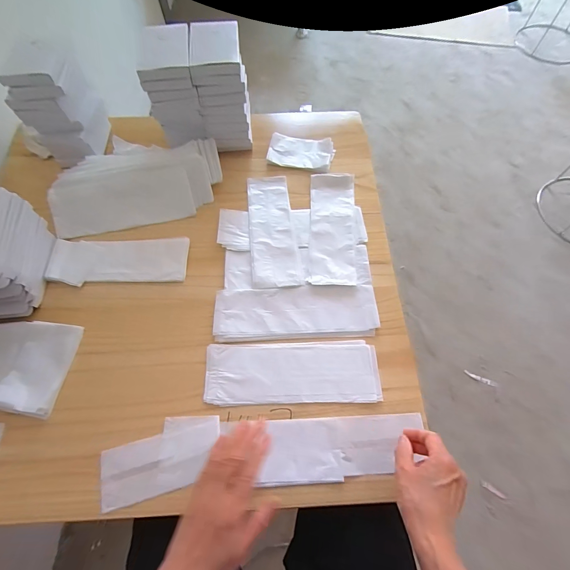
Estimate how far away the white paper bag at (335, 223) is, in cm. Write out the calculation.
Edge pixels: (332, 173), (331, 285)
Real span ≈ 20.6 cm
Span in the image = √((332 - 331)² + (285 - 173)²) = 112 px
Focal length ≈ 330 px
Distance from the camera = focal length × real span / span in the image = 330 × 20.6 / 112 = 60.7 cm
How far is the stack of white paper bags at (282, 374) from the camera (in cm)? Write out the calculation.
Edge pixels: (204, 375), (378, 372)
Real span ≈ 26.0 cm
Span in the image = √((378 - 204)² + (375 - 372)²) = 174 px
Distance from the camera = focal length × real span / span in the image = 330 × 26.0 / 174 = 49.3 cm
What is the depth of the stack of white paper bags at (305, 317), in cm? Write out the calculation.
Edge pixels: (213, 317), (377, 307)
Real span ≈ 27.1 cm
Span in the image = √((377 - 213)² + (317 - 307)²) = 164 px
Distance from the camera = focal length × real span / span in the image = 330 × 27.1 / 164 = 54.5 cm
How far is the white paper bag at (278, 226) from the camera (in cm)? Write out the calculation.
Edge pixels: (271, 177), (279, 288)
Real span ≈ 20.6 cm
Span in the image = √((279 - 271)² + (288 - 177)²) = 111 px
Distance from the camera = focal length × real span / span in the image = 330 × 20.6 / 111 = 61.2 cm
